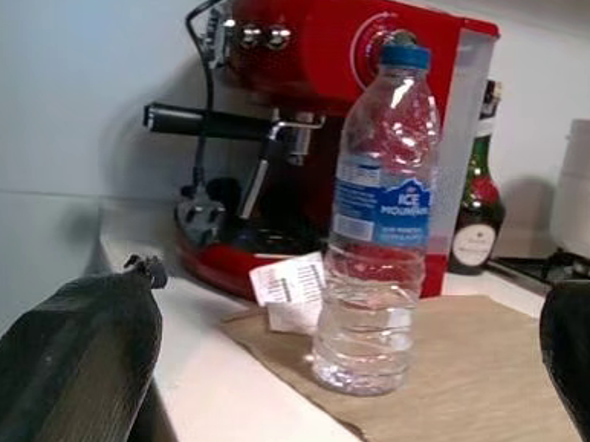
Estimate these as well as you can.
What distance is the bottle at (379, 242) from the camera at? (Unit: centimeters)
36.8
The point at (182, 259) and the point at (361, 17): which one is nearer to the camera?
point at (361, 17)
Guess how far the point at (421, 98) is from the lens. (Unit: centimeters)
36.8
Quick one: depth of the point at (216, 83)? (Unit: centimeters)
65.5
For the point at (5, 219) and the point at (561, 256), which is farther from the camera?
point at (561, 256)
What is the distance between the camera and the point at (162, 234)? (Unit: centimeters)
73.1
